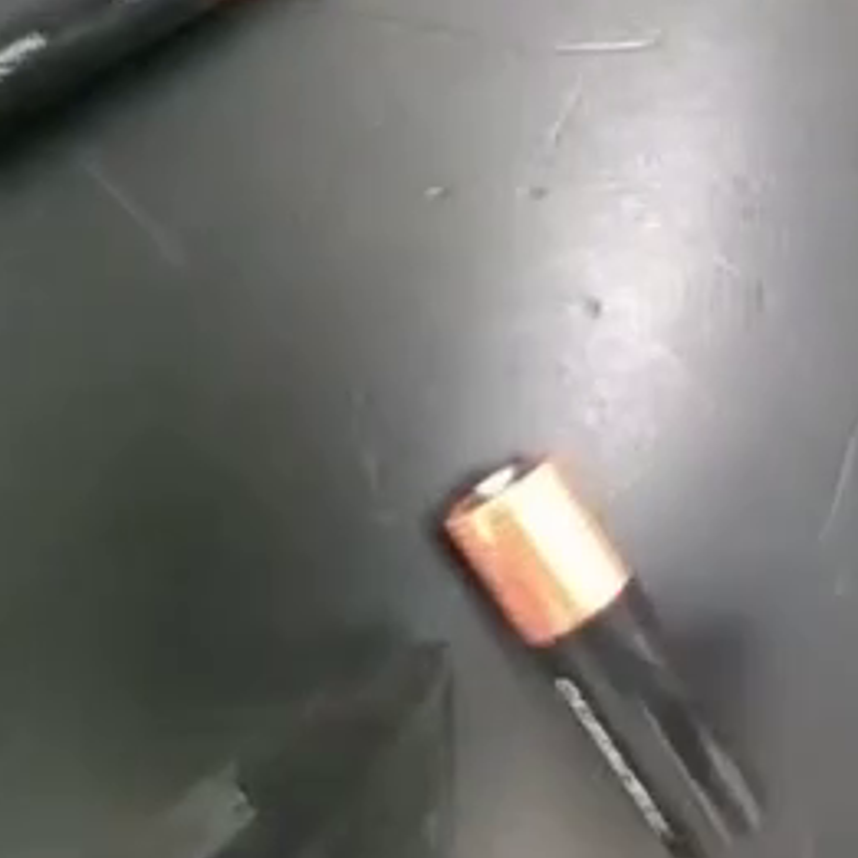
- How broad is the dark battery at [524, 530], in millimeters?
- That'd be about 14 millimeters.
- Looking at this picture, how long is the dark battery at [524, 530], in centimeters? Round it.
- Estimated 5 centimeters.
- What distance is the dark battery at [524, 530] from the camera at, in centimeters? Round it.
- I'd say 12 centimeters.
